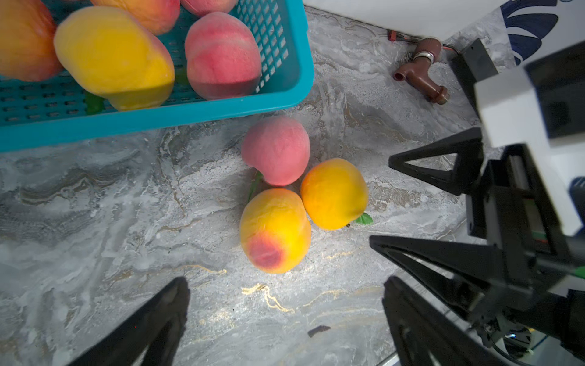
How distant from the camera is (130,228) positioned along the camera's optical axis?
21.7 cm

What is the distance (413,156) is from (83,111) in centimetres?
35.2

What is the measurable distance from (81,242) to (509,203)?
370mm

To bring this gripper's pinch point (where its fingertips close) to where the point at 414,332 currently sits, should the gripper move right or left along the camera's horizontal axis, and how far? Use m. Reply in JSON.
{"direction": "right", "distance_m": 0.046}

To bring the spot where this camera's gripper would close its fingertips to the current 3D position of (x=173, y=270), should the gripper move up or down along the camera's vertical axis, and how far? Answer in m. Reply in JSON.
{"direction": "down", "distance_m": 0.051}

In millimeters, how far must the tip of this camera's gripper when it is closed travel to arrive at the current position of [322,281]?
206

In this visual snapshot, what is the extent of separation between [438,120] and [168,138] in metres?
0.43

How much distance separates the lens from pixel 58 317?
0.20 m

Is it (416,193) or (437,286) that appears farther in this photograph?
(416,193)

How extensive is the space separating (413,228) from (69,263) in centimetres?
43.7

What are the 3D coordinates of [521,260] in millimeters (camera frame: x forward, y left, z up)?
(123, -141, -49)

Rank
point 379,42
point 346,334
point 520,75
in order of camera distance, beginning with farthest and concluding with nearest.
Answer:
point 379,42
point 346,334
point 520,75

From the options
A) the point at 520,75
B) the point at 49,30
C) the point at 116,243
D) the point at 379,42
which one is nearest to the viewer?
the point at 520,75

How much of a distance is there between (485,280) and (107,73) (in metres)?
0.30

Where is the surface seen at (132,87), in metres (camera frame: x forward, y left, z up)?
(0.174, 0.132, 0.068)

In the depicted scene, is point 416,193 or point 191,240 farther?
point 416,193

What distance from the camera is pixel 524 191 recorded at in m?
0.14

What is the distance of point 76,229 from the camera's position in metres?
0.20

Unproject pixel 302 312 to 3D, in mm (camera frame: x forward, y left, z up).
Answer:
(265, -19, -169)

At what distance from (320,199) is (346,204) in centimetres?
2.8

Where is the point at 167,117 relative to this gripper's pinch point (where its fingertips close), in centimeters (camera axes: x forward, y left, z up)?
(4.5, 8.3, 8.6)

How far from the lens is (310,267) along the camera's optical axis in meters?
0.27

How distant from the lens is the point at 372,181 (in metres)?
0.32

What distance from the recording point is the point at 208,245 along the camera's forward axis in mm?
239

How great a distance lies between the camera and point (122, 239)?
0.21 metres

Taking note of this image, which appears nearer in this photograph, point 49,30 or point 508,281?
point 508,281

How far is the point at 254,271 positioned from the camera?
25.2 cm
